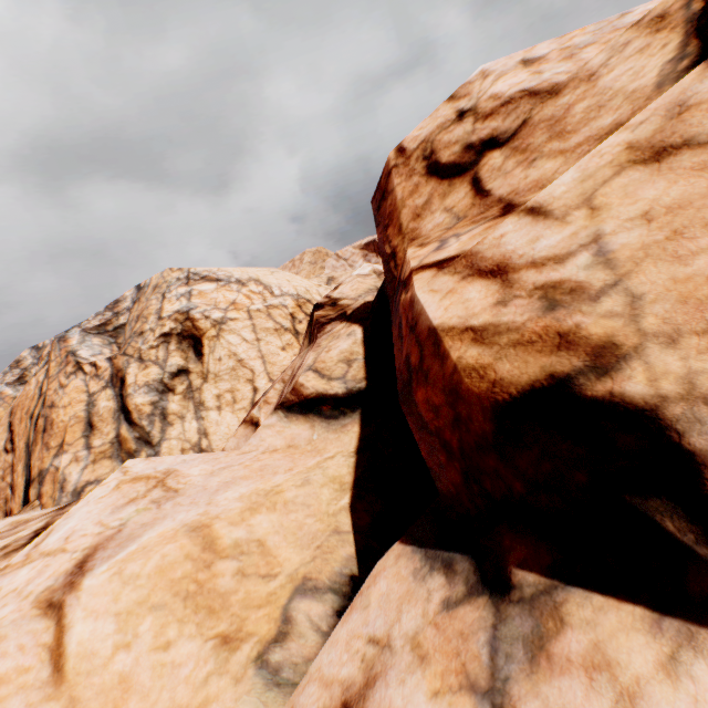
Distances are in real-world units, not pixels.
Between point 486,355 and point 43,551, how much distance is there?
5.67 metres

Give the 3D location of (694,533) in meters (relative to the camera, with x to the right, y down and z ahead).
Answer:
(1.50, 0.79, 1.56)

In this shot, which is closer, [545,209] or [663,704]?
[663,704]

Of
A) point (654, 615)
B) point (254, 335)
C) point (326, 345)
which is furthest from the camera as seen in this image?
point (254, 335)

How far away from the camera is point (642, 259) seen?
2.03 m

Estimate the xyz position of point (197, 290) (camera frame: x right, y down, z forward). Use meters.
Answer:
(-7.95, -3.23, 17.97)

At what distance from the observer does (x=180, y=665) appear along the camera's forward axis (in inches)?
129

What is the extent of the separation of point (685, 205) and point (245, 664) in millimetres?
4908

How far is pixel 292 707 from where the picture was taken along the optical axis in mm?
2541

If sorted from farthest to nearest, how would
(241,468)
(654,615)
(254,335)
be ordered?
(254,335), (241,468), (654,615)

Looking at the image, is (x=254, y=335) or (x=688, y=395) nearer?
(x=688, y=395)

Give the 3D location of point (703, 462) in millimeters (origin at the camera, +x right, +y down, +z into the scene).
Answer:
(1594, 498, 1617)

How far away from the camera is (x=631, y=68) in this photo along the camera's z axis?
357cm

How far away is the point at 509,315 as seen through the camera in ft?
7.94

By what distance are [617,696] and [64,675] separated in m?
4.29

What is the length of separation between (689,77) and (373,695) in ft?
15.2

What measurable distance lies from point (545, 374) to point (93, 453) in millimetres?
17897

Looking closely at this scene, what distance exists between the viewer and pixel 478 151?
482 centimetres

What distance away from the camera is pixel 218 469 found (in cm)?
546

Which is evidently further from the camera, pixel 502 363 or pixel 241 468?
pixel 241 468

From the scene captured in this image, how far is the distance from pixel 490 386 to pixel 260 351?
15294mm

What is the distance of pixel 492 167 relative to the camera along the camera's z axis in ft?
14.8

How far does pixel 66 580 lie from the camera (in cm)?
380
